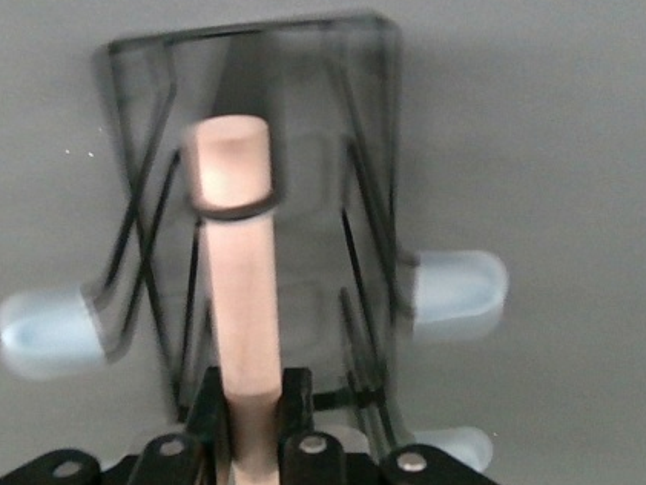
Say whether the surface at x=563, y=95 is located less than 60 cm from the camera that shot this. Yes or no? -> Yes
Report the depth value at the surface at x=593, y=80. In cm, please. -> 29.3 cm
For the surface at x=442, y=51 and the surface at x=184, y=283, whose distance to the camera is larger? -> The surface at x=184, y=283
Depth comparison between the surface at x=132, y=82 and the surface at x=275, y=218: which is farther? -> The surface at x=275, y=218
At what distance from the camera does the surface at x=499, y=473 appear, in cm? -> 42.6 cm
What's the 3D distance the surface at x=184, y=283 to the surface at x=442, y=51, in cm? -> 18.0 cm
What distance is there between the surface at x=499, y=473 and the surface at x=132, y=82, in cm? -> 35.2 cm
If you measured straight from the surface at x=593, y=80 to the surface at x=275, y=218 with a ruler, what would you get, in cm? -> 17.3 cm
